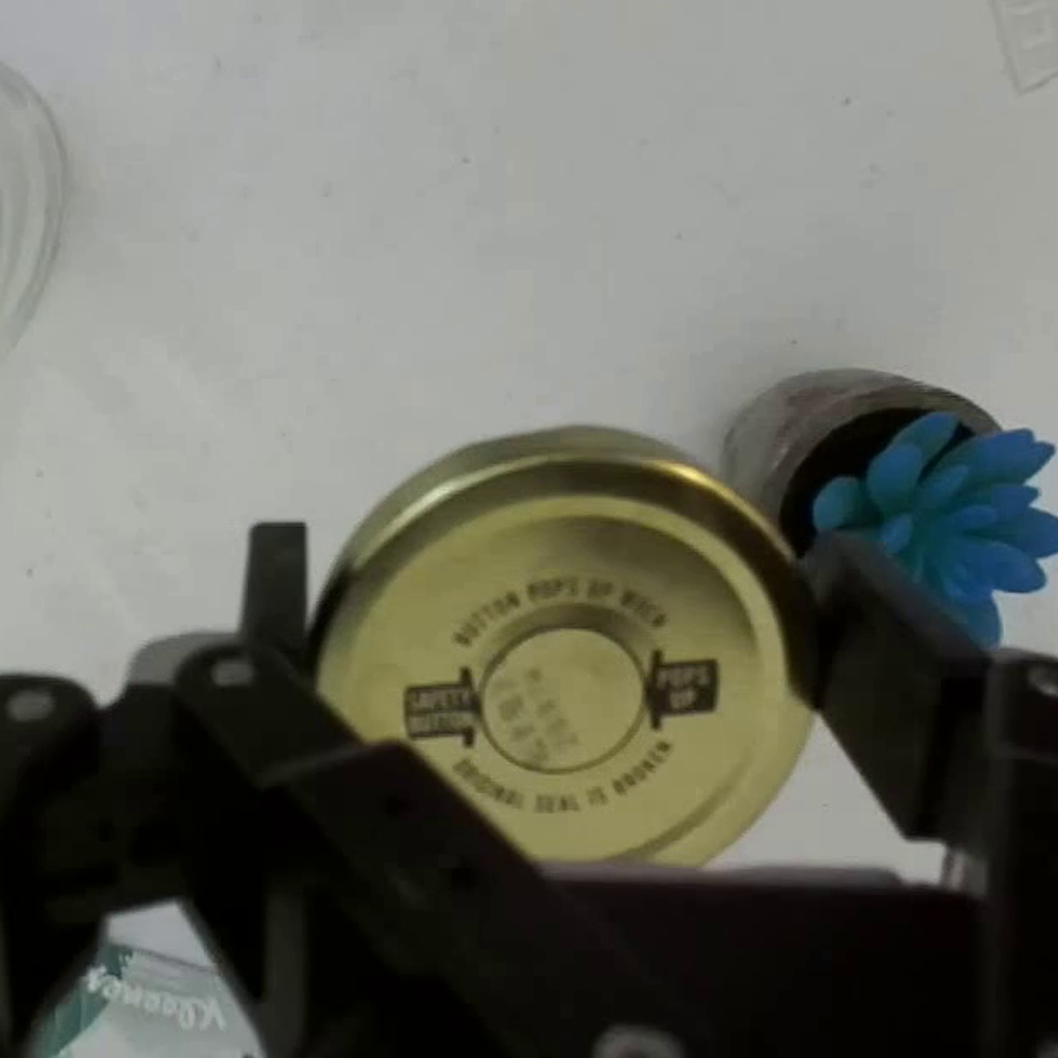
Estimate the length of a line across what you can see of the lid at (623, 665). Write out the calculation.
Physical size ≈ 6.2 cm
Opposite edges: (386, 498), (785, 780)
Apparent size = √((785 - 386)² + (780 - 498)²) = 489 px
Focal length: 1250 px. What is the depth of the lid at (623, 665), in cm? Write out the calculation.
Distance from the camera = focal length · physical size / apparent size = 1250 · 6.2 / 489 = 15.8 cm
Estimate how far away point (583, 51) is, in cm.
31.1
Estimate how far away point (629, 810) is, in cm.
15.6
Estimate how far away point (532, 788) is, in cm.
15.4
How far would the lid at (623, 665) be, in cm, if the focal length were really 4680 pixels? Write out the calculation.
Distance from the camera = focal length · physical size / apparent size = 4680 · 6.2 / 489 = 59.3 cm
